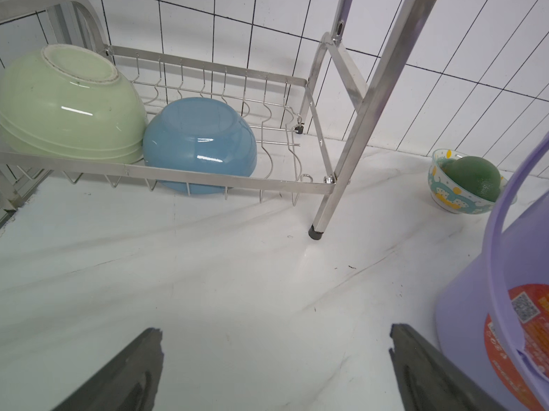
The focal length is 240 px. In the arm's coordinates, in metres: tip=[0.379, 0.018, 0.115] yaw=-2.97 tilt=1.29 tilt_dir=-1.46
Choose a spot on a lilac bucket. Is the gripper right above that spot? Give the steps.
Lilac bucket: pixel (517, 339)
Where the gripper would land: (237, 391)
Offset right in the picture ≈ 0.150 m
Offset up in the picture ≈ 0.013 m
Picture right, in the arm's axes = (cos(yaw), sin(yaw)) = (cos(-2.97), sin(-2.97)) = (-0.985, -0.171)
Picture up, in the arm's axes = (-sin(yaw), cos(yaw)) = (0.171, -0.985)
Move = offset right × picture right + offset up × picture up = 0.150 × (-0.985, -0.171) + 0.013 × (0.171, -0.985) = (-0.146, -0.038) m
New position = tip + move = (0.379, 0.018) + (-0.146, -0.038) = (0.233, -0.020) m
Distance to move = √((-0.146)² + (-0.038)²) = 0.151 m
Lined up (within 0.02 m)? 0.151 ≥ 0.02, so no
